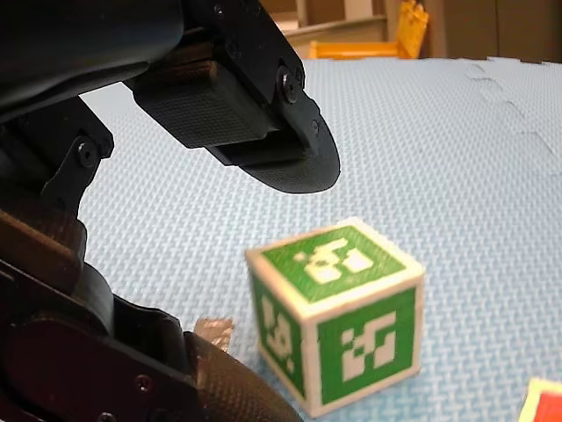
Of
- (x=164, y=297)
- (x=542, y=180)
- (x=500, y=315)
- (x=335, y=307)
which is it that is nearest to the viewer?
(x=335, y=307)

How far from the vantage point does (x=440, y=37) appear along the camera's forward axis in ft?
4.462

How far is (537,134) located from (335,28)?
6.021ft

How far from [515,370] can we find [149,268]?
0.419 feet

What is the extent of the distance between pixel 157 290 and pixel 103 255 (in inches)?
1.48

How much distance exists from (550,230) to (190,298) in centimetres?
13.3

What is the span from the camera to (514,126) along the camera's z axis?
29.4 cm

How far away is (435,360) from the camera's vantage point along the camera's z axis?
0.475 feet

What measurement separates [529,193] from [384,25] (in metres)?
2.107

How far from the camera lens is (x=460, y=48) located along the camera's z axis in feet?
6.570

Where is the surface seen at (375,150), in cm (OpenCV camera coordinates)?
(6.5, -4.3, 27.8)

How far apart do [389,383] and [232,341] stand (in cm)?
4.7

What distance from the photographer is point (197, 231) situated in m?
0.226

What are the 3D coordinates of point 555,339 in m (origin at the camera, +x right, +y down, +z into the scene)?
(0.089, 0.028, 0.141)

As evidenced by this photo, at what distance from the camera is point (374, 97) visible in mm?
357

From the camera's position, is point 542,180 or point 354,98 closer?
point 542,180

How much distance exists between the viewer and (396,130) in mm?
299

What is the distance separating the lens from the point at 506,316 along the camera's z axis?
15.5cm

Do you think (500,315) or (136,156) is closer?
(500,315)

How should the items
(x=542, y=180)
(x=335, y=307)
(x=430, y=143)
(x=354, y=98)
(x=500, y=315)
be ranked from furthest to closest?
(x=354, y=98)
(x=430, y=143)
(x=542, y=180)
(x=500, y=315)
(x=335, y=307)

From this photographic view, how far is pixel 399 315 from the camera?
0.133m

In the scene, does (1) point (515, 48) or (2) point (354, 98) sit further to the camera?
(1) point (515, 48)

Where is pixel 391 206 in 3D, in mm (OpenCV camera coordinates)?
(59, -13, 225)
